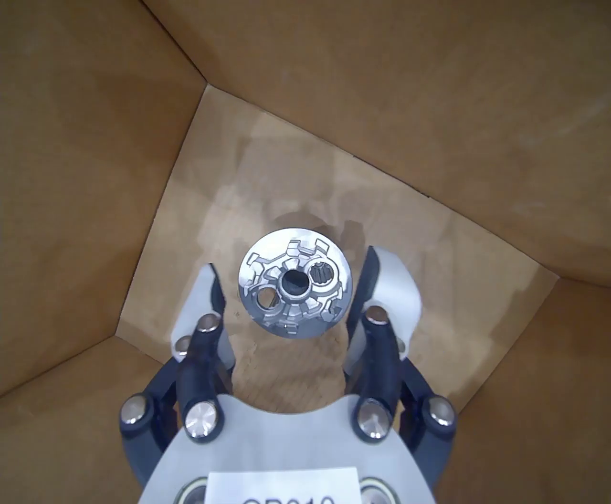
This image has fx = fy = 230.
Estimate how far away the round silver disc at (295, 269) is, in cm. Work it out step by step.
Real span ~ 5.7 cm
Endpoints: (295, 228), (295, 338)
Span in the image = 338 - 228 = 110 px
Distance = focal length * real span / span in the image = 230 * 5.7 / 110 = 11.9 cm
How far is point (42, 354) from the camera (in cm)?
13.1
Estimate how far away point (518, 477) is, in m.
0.12
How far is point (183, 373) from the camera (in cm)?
7.1
